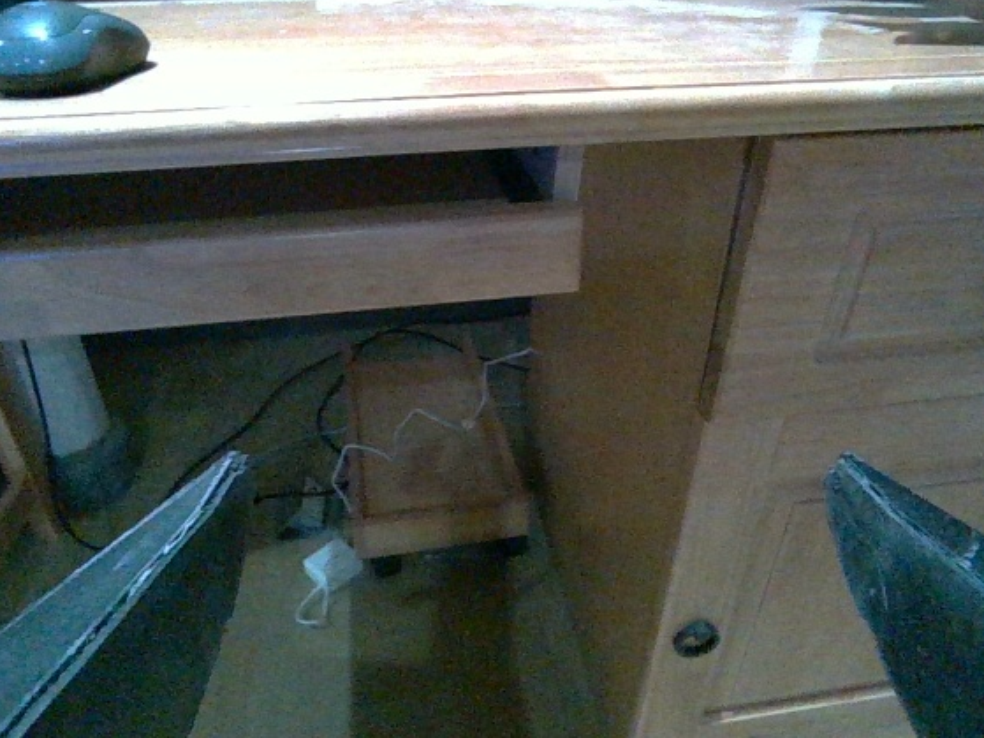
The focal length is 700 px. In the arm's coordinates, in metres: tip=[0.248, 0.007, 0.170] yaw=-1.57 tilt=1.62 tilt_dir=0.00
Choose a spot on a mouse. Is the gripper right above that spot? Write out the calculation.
Mouse: at (60, 44)
Going straight down, the gripper lands at: (530, 531)
Gap right in the picture ≈ -0.200 m
Gap up in the picture ≈ 0.268 m
Picture right, in the arm's axes = (cos(yaw), sin(yaw)) = (cos(-1.57), sin(-1.57)) = (0.001, -1.000)
Picture up, in the arm's axes = (-sin(yaw), cos(yaw)) = (1.000, 0.001)
Move = gap right · picture right + gap up · picture up = -0.200 · (0.001, -1.000) + 0.268 · (1.000, 0.001) = (0.268, 0.200) m
Goal = tip + move = (0.248, 0.007) + (0.268, 0.200) = (0.516, 0.207) m
Distance to move = √(0.268² + 0.200²) = 0.334 m
Lined up (within 0.02 m)? 0.334 ≥ 0.02, so no
